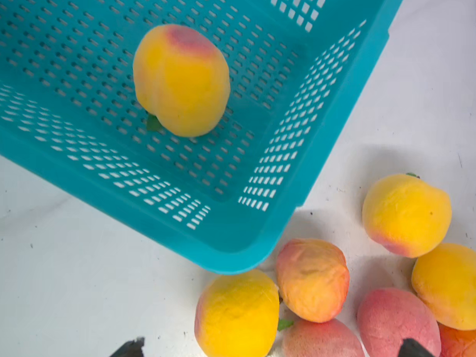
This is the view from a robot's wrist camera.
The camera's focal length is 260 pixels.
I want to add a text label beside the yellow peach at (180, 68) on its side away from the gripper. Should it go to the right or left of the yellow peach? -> left
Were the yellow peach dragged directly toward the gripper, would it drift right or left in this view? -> right
